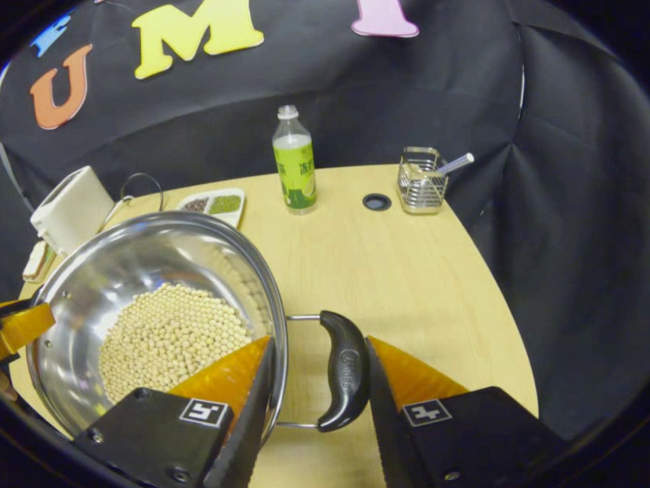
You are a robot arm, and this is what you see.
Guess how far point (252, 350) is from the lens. 121 millimetres
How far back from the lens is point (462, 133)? 629 millimetres
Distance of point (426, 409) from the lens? 63 millimetres
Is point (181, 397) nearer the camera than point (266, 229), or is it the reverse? point (181, 397)
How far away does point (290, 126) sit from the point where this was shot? 346 millimetres
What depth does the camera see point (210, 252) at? 206 millimetres
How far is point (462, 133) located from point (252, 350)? 819 millimetres
